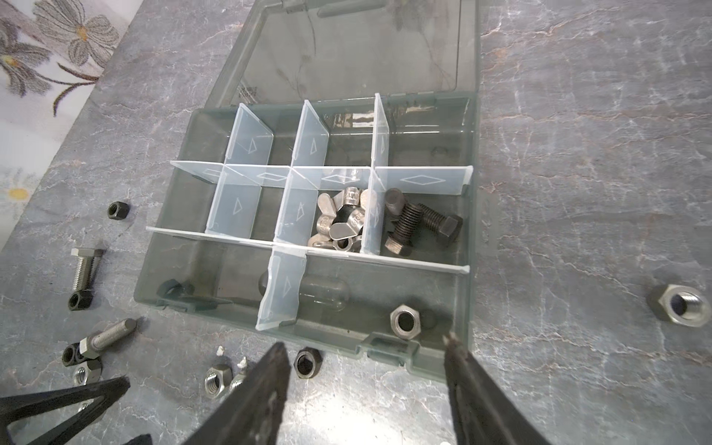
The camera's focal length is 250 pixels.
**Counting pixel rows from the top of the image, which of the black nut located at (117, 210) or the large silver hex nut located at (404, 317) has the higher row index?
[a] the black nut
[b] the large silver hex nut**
b

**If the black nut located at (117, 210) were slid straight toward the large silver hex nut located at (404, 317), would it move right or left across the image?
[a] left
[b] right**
b

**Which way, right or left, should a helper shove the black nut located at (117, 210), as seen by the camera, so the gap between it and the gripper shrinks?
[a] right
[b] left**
a

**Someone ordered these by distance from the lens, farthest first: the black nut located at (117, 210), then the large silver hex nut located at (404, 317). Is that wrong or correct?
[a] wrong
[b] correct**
b

